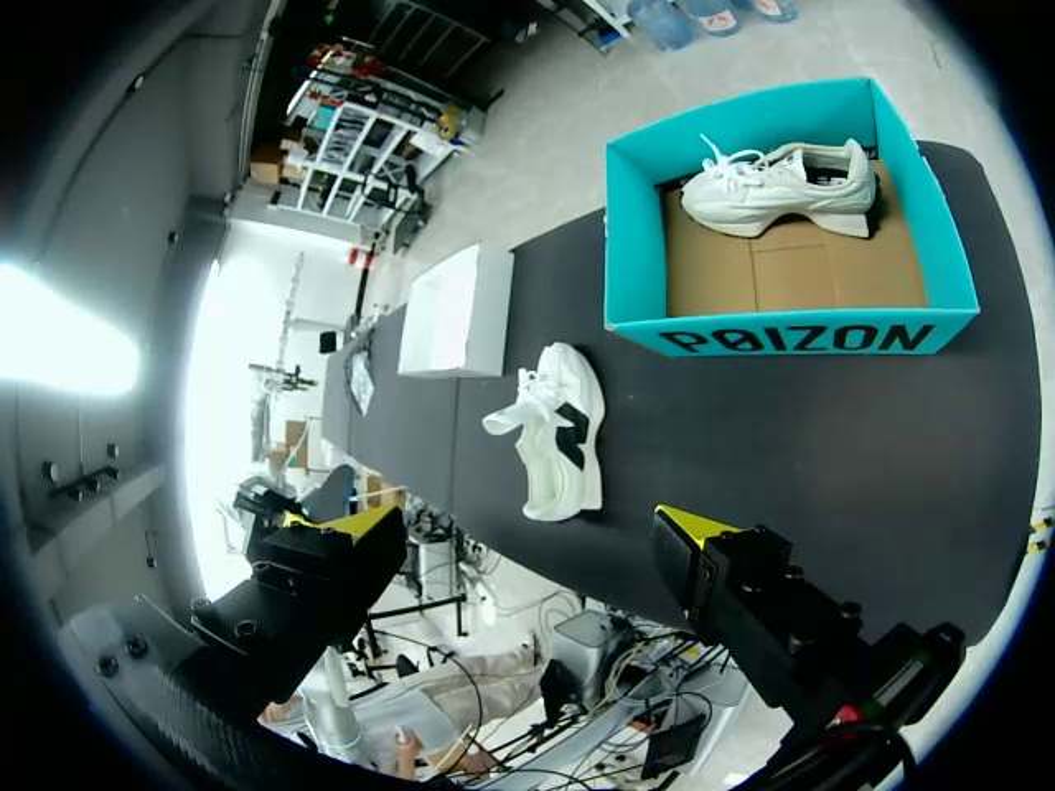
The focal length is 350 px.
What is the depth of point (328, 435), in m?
2.302
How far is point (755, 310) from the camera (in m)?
0.376
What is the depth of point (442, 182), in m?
3.203
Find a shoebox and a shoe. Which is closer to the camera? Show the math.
Shoebox: pixel (775, 338), depth ≈ 29.4 cm
Shoe: pixel (553, 432), depth ≈ 51.1 cm
Comparison: 29.4 < 51.1
Answer: shoebox
